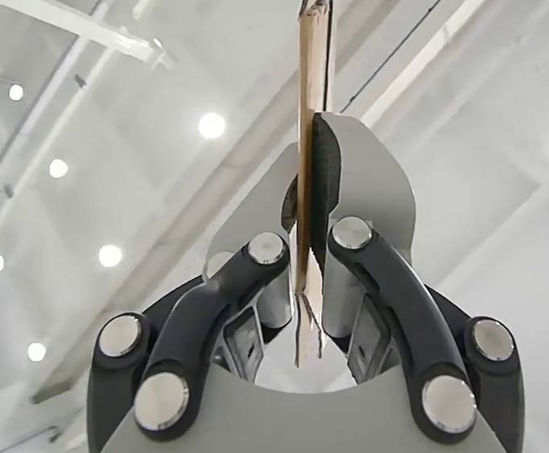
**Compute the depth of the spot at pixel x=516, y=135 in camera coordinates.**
298.9 centimeters.

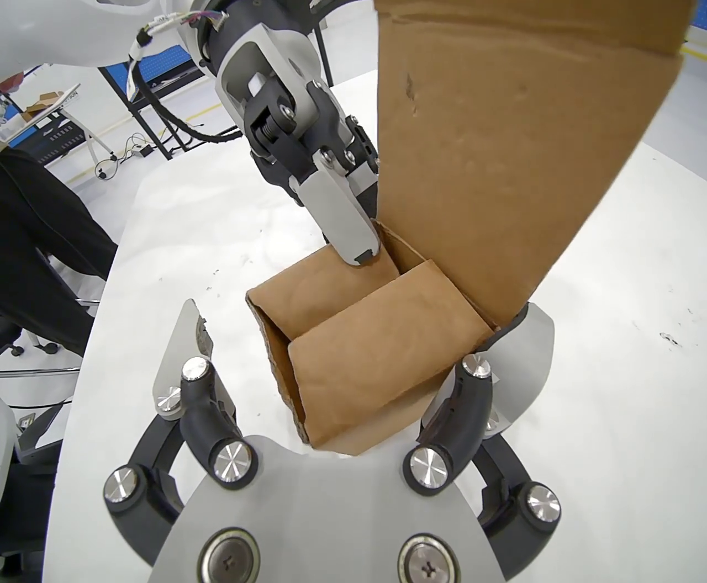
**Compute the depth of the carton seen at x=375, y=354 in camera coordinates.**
10.3 centimeters.

